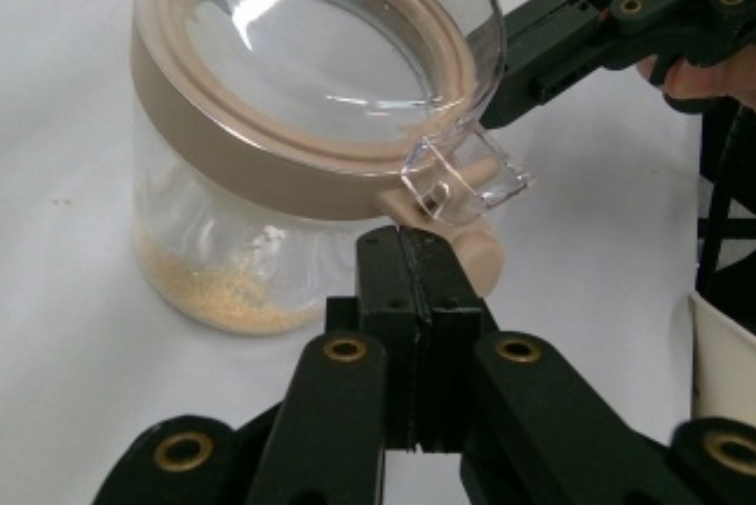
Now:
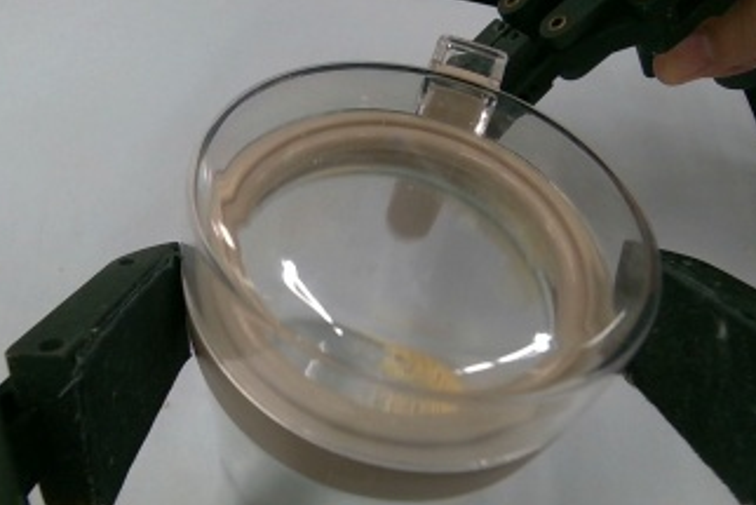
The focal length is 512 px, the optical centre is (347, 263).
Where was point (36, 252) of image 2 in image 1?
out of view
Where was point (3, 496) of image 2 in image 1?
on the gripper
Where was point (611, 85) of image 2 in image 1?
hidden
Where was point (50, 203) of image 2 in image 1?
out of view
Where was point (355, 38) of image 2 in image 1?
out of view
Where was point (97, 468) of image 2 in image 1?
on the gripper
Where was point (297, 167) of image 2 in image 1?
out of view
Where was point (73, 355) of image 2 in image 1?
on the gripper
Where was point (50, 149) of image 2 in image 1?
out of view
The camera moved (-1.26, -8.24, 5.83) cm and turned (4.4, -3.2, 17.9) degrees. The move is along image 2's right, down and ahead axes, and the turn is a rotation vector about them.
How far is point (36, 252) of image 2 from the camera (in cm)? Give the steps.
Match in image 1: out of view, so can't triangulate
Depth ≈ 19.2 cm
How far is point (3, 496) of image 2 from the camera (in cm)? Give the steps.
Match in image 1: it moves with the camera, so can't triangulate
Depth ≈ 4.9 cm
